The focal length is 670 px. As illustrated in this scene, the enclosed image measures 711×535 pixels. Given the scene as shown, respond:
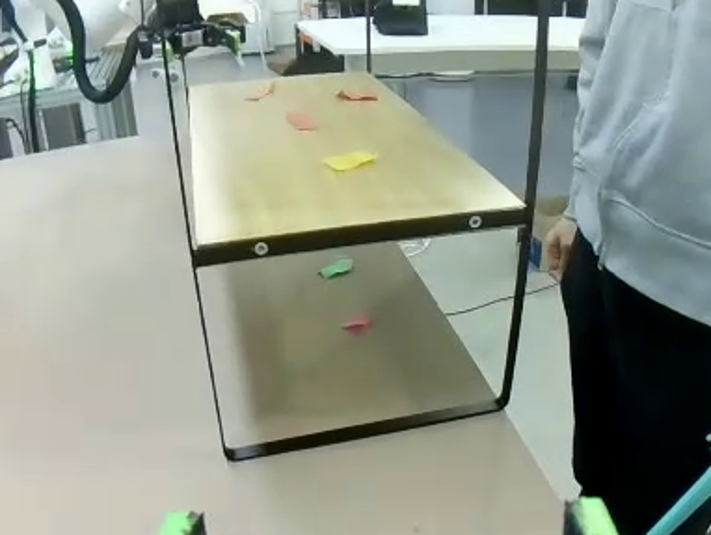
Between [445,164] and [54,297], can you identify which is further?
[54,297]

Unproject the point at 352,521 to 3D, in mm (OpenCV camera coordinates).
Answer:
(-1, 154, 390)

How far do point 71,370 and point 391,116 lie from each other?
13.76 inches

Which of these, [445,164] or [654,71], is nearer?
[445,164]

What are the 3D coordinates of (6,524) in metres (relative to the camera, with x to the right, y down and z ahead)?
(-0.233, 0.167, 0.381)

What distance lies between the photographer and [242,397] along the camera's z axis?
497 mm

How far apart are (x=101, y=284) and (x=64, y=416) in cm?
20.8

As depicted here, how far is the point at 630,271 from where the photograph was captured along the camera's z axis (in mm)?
632

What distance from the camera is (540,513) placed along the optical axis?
389 millimetres

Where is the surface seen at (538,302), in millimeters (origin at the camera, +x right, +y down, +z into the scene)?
(616, 114, 2198)

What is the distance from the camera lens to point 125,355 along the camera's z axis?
54.9 cm

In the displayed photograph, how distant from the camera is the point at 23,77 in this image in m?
2.18

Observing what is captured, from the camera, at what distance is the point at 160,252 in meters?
0.71

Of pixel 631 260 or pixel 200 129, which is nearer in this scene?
pixel 200 129

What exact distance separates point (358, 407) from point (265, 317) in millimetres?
151

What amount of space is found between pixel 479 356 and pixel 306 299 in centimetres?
143.2

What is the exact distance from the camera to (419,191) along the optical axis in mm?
427

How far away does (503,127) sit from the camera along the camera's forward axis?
8.858 ft

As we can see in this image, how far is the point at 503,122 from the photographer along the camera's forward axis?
2.69m

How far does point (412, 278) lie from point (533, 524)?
1.024 ft

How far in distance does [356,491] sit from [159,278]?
34.8cm

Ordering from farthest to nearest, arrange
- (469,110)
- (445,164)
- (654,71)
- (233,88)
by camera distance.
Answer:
(469,110) → (233,88) → (654,71) → (445,164)

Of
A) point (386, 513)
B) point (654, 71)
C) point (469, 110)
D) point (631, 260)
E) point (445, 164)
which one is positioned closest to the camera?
point (386, 513)
